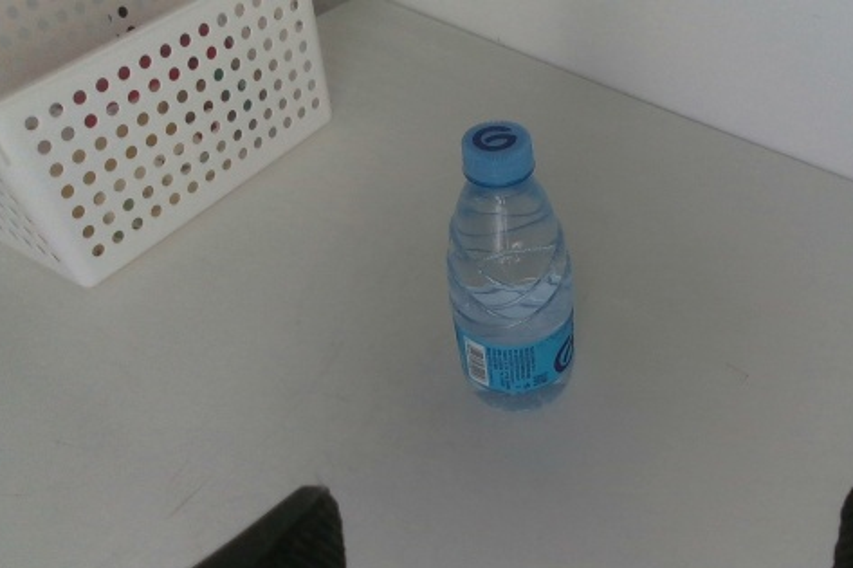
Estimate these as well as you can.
Give me the direct distance from the dustbin at column 152, row 146 to the bottle at column 509, row 271.
0.288 m
The bottle at column 509, row 271 — how wide is it in reality?
0.059 m
What's the depth of the bottle at column 509, row 271 in this frame?
0.379 m
